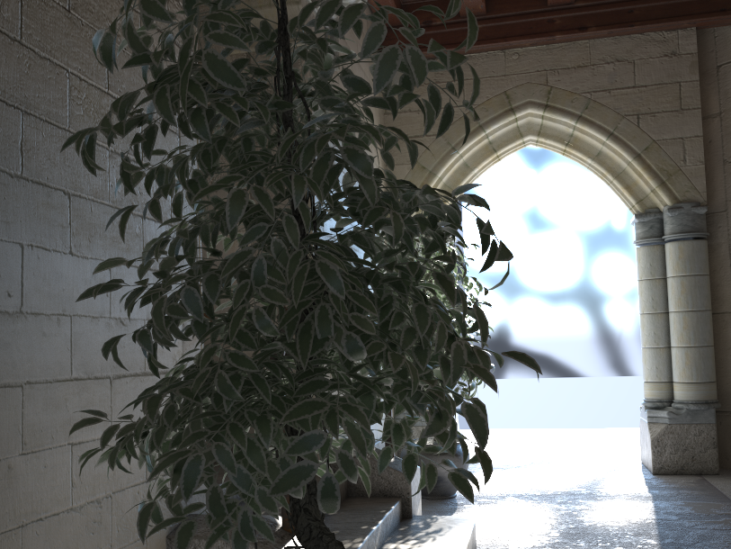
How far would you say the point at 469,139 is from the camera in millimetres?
5672

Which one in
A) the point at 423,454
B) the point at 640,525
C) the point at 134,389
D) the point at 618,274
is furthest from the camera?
the point at 618,274

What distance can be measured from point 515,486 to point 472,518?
38.8 inches

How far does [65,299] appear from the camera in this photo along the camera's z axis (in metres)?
1.69

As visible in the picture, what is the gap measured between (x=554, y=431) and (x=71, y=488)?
22.6 ft

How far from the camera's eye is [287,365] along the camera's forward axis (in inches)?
56.0

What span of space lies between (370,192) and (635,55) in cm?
488

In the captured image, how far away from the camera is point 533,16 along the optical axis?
552 cm

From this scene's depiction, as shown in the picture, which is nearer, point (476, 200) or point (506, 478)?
point (476, 200)

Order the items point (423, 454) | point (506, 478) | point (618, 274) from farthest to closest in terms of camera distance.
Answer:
1. point (618, 274)
2. point (506, 478)
3. point (423, 454)

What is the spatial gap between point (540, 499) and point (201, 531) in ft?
9.30

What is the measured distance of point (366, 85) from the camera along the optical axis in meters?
1.40

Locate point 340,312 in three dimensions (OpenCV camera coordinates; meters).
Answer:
(-0.04, 0.06, 1.15)

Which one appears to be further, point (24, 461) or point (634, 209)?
point (634, 209)

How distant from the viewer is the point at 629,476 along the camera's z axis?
204 inches

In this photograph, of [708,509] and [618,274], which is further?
[618,274]

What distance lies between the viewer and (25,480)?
59.9 inches

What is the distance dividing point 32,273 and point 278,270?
2.32 feet

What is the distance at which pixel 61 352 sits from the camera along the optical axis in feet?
5.47

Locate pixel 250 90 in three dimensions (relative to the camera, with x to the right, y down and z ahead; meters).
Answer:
(-0.19, -0.30, 1.31)

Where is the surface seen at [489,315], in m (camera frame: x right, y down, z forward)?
(1.14, 0.38, 7.39)

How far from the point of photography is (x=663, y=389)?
5401mm

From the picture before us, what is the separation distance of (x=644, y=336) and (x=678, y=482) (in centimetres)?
105
